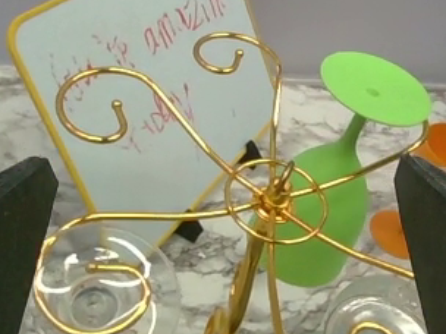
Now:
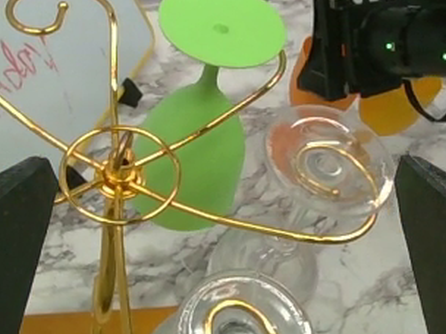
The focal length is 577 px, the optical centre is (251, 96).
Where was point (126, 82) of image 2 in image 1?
[249, 144]
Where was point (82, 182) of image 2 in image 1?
[198, 228]
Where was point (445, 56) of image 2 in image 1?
moved
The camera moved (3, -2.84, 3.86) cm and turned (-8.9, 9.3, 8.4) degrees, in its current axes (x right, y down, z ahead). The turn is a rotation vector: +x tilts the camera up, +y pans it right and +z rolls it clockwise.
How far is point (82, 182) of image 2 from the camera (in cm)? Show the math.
Same point in image 1: (198, 228)
Lens distortion: small
Without the rotation = (198, 228) rotated by (8.9, -9.3, -8.4) degrees = (118, 152)
Shift in x = 118 - 82 = 36 px
Pixels from centre = 118 - 251 = -133 px
Depth = (focal length · move right - pixels from centre · move ahead) / shift = (577 · 3 - (-133) · 3.86) / 36 = (1731 - (-513.38)) / 36 = 2244.38 / 36 = 62.3 cm
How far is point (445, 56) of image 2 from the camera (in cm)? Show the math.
Same point in image 1: it moved, so can't triangulate
Estimated depth ≈ 41.8 cm
